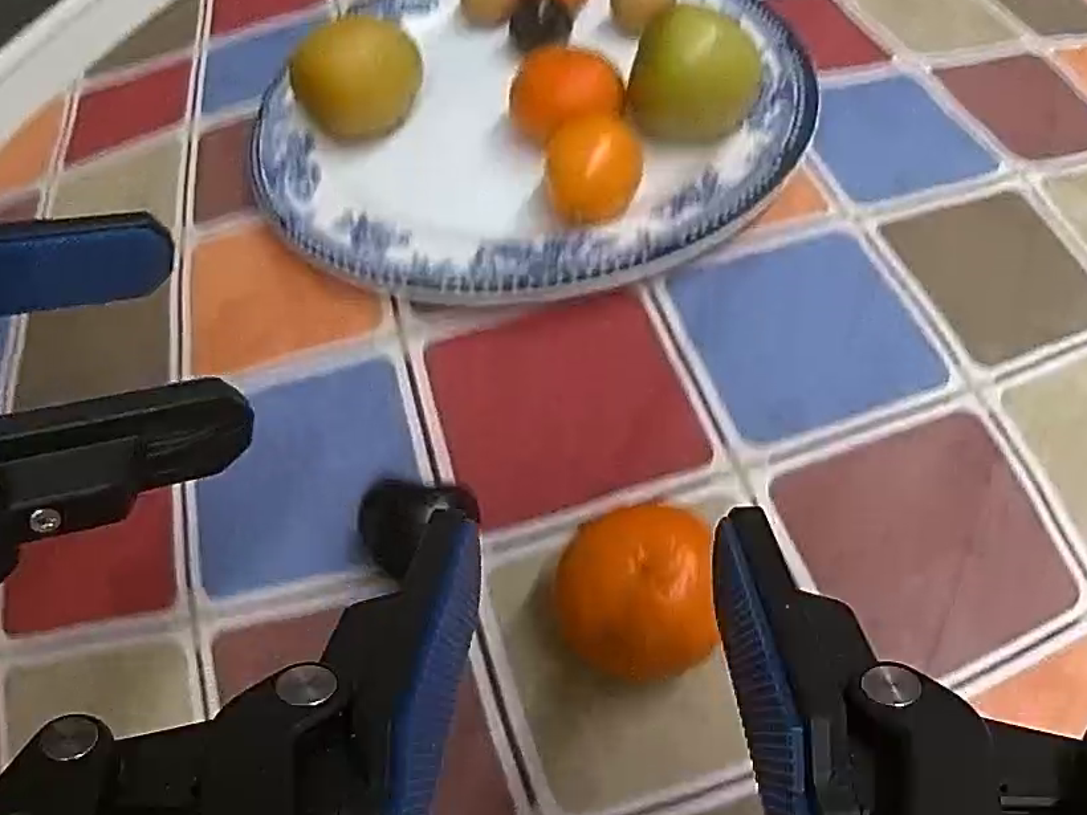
> To crop this photo so the yellow fruit located at column 358, row 66 stays in but the small orange located at column 594, row 157 is cut off, which side should I trim from, right or left?
A) left
B) right
B
> If the picture were rotated 90 degrees clockwise, would the small orange located at column 594, row 157 appear above or below the yellow fruit located at column 358, row 66?
A) below
B) above
A
